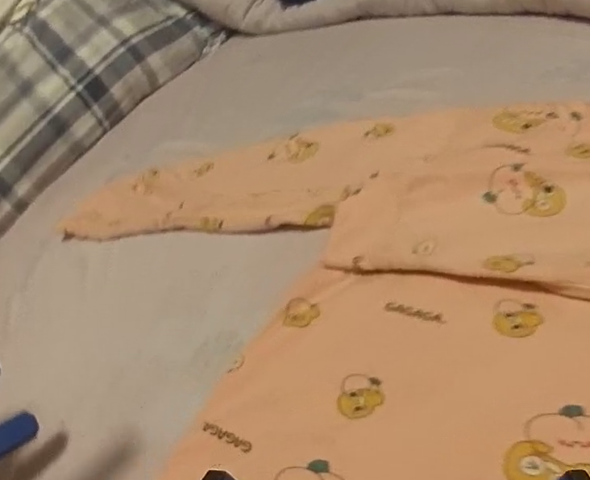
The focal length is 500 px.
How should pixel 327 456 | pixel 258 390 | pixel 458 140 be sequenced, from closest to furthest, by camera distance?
pixel 327 456 → pixel 258 390 → pixel 458 140

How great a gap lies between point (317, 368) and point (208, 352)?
76 millimetres

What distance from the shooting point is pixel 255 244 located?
1.105 ft

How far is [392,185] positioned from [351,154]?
0.07m

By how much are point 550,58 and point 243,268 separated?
13.30 inches

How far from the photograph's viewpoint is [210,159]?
463 millimetres

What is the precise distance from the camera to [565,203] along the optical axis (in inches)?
9.96

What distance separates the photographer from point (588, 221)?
236 mm

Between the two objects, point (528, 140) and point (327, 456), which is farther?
point (528, 140)

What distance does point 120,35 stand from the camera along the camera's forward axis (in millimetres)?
677

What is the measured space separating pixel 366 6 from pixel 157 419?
57.6 centimetres

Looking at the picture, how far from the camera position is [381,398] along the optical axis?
20.5 centimetres

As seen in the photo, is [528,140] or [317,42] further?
[317,42]

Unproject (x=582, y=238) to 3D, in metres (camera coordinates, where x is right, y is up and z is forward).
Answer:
(0.148, 0.006, 0.229)

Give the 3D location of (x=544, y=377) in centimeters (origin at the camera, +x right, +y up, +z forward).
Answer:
(10.2, -5.5, 18.0)

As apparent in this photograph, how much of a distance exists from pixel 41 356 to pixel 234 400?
207 millimetres

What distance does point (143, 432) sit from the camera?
0.25 meters

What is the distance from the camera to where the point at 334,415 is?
0.682 feet

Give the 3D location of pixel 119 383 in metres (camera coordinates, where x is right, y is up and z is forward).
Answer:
(-0.113, -0.083, 0.290)

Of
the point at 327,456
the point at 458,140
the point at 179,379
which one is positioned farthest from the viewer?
the point at 458,140

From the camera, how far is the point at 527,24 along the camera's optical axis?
482 millimetres

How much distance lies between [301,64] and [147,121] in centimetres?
21.7
